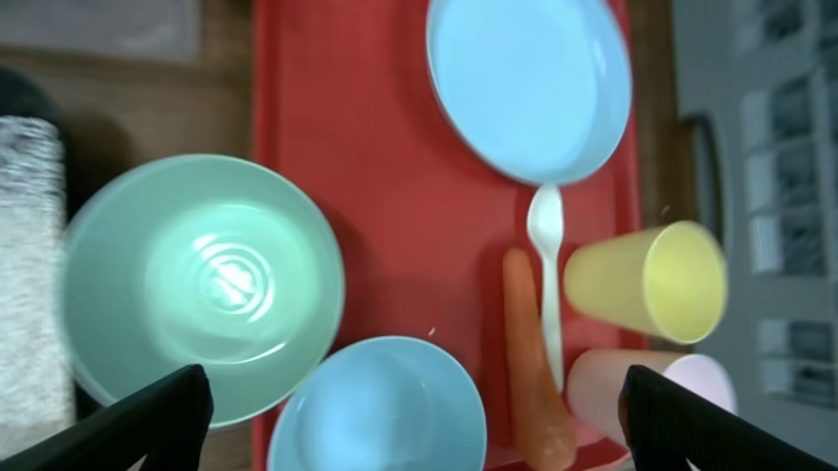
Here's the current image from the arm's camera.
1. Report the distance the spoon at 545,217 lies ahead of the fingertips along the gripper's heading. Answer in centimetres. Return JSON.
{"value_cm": 22.2}
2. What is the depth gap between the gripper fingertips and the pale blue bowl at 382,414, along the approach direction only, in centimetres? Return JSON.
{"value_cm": 11.9}
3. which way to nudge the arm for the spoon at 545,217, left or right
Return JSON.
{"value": "right"}
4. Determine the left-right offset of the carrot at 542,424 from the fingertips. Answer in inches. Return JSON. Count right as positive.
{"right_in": 3.2}
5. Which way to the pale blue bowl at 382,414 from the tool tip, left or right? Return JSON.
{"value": "left"}
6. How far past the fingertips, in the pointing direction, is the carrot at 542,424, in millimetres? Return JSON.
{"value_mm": 123}
